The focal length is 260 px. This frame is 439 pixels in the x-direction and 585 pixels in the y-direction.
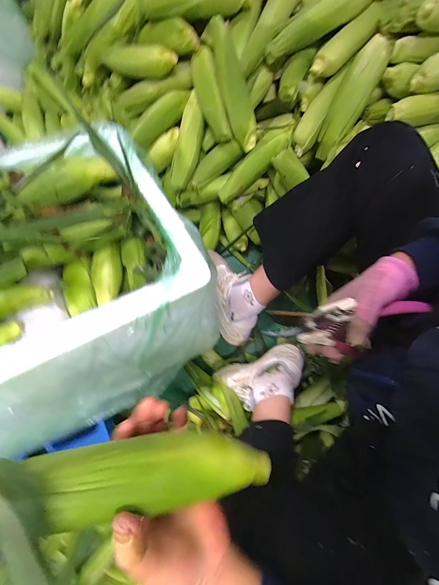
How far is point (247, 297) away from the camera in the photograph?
2.003ft

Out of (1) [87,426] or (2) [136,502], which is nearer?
(2) [136,502]

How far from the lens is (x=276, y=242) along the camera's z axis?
67.9cm

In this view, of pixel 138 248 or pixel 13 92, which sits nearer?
pixel 138 248

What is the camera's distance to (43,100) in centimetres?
79.0

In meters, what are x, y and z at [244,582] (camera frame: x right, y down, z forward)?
(0.022, 0.251, 0.222)

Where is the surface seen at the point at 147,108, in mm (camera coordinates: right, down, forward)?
(-181, -465, 648)

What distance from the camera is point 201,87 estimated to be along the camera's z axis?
58.1cm

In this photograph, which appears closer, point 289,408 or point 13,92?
point 289,408

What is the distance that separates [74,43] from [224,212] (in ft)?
2.06

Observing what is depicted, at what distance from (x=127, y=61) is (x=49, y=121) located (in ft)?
1.19

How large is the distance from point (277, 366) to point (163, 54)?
0.72m

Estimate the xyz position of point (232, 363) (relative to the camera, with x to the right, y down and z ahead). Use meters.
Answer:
(0.034, 0.193, 0.693)

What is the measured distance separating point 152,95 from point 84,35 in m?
0.30

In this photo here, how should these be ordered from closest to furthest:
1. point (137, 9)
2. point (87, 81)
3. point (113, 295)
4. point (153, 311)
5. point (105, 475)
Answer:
1. point (105, 475)
2. point (153, 311)
3. point (113, 295)
4. point (137, 9)
5. point (87, 81)

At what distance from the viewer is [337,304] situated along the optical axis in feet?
1.07

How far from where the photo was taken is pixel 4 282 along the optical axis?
40.3 cm

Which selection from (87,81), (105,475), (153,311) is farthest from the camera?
(87,81)

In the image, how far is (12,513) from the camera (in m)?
0.14

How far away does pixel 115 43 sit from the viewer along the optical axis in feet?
1.99

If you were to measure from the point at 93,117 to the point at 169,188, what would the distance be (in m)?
0.45

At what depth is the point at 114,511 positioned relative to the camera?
7.04 inches

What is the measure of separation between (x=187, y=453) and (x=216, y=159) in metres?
0.63
